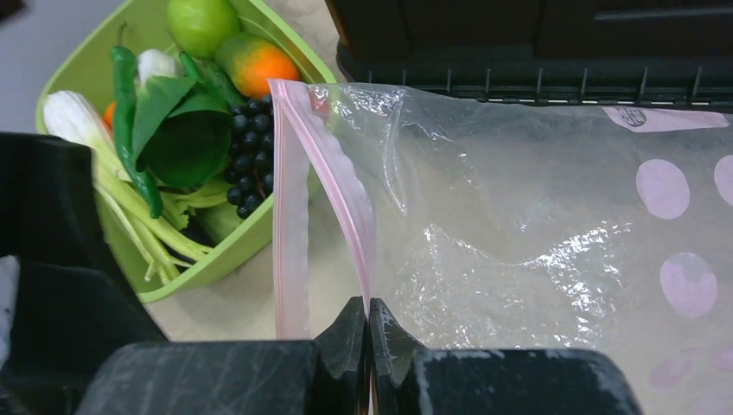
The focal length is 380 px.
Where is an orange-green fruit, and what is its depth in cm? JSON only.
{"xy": [251, 58], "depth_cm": 39.0}
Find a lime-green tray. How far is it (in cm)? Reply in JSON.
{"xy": [82, 75], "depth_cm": 45.7}
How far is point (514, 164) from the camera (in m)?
0.31
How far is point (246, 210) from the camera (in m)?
0.37
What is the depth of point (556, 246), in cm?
29.9
